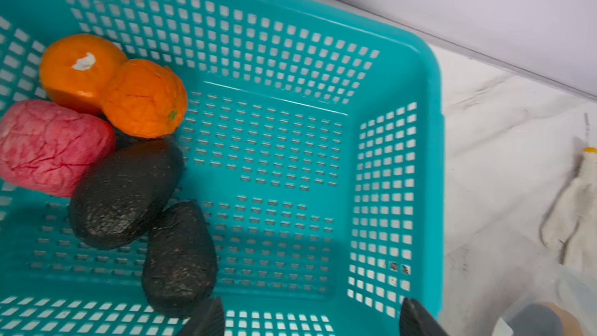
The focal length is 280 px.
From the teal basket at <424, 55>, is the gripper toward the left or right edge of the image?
left
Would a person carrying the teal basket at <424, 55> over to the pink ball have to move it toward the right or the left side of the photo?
left
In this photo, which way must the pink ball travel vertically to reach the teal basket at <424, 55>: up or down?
up
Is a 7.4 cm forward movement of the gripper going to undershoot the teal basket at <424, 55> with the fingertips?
yes
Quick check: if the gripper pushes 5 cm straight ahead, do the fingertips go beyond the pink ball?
no
